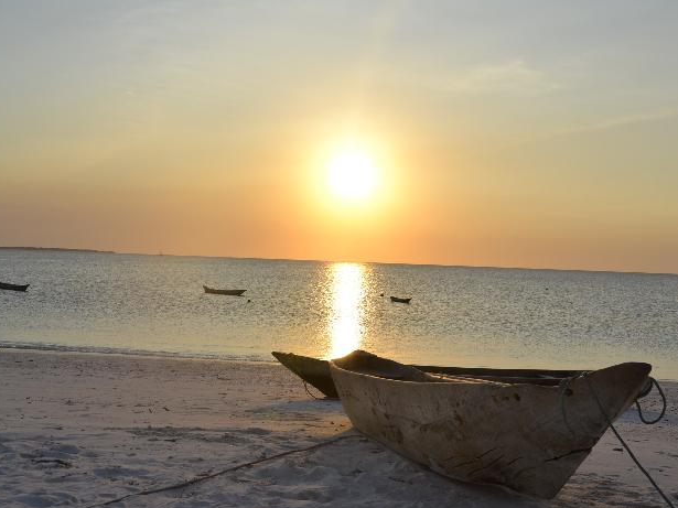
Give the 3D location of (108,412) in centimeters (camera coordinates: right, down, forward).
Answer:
(-328, 226, 1037)

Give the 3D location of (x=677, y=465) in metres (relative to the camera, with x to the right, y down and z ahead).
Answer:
(3.97, 2.49, 8.68)

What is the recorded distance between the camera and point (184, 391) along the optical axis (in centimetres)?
1324

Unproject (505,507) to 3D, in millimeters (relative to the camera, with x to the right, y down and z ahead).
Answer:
(1403, 2139, 6199)

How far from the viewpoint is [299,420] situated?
10.5 metres

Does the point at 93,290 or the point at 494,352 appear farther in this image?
the point at 93,290

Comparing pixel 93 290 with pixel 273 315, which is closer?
pixel 273 315

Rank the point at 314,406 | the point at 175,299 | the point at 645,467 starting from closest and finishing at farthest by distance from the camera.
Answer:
the point at 645,467, the point at 314,406, the point at 175,299

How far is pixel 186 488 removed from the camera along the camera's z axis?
6522 millimetres

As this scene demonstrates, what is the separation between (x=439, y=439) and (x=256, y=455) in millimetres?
2153

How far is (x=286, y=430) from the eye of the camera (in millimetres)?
9479

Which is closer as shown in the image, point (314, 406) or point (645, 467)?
point (645, 467)

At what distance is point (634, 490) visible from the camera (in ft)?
23.9

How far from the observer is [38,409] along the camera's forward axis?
10.2 m

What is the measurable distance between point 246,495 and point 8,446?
274cm

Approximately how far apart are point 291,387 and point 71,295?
141ft

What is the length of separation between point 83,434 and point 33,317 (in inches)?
1089

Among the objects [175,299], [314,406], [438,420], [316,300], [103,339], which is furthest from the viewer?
[316,300]

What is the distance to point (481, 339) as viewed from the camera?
3310cm

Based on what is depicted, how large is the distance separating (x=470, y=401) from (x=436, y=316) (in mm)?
43522

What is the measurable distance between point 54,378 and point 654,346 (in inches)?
1091

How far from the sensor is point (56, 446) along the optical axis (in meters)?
7.57

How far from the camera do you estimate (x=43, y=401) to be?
11.0 meters
